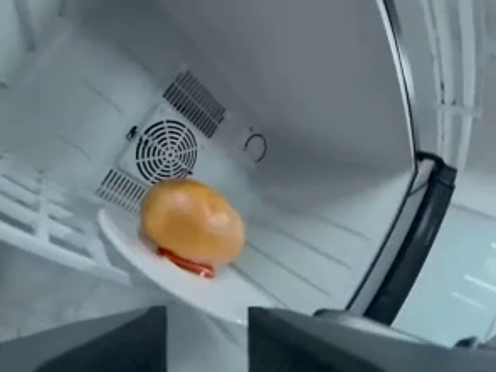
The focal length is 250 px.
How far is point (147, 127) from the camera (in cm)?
26.0
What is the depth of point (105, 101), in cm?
22.8
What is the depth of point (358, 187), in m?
0.306
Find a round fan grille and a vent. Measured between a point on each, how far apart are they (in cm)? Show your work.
Round fan grille: pixel (167, 150), depth: about 28.1 cm
Vent: pixel (189, 93), depth: about 27.6 cm
Gap across the image: about 6.9 cm
Depth gap = 28.1 - 27.6 = 0.5 cm
Straight-line distance = sqrt(gap across the image^2 + depth gap^2) = sqrt(6.9^2 + 0.5^2) = 6.9 cm
